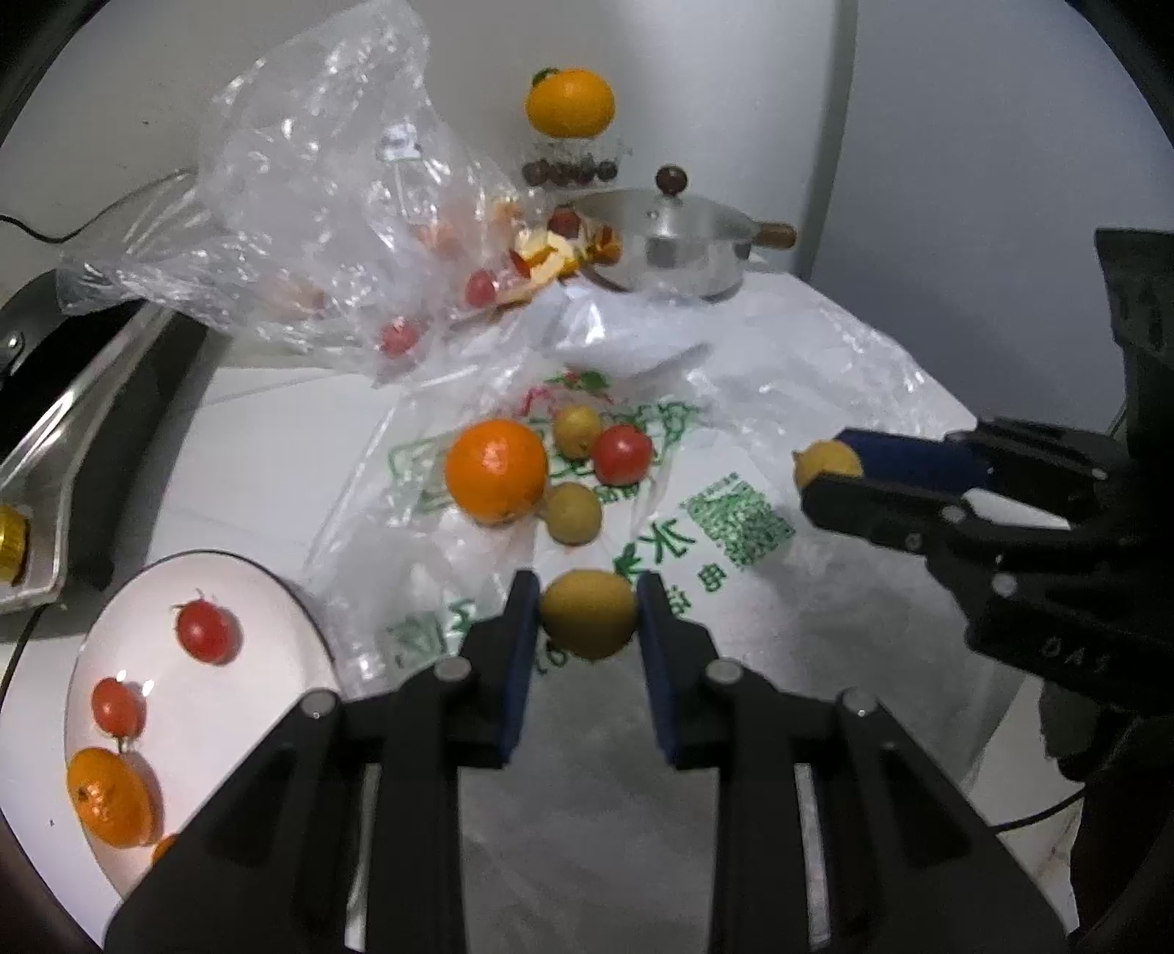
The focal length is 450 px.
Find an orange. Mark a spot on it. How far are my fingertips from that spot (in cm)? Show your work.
Where the fingertips would meet: at (582, 591), depth ≈ 13.1 cm
Orange: at (495, 468), depth ≈ 17.4 cm
Ahead = object depth − fingertip depth = 17.4 − 13.1 = 4.3 cm
Right of the fingertips ≈ -3.4 cm
Down from the fingertips ≈ -3.7 cm
Distance = √(ahead² + right² + down²) = √(4.3² + (-3.4)² + (-3.7)²) = 6.6 cm
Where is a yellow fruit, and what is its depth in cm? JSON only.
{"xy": [572, 104], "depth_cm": 34.8}
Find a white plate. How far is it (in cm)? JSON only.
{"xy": [258, 680], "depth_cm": 13.2}
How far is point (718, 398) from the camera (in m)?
0.235
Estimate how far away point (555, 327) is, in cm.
18.5
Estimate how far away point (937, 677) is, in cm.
14.4
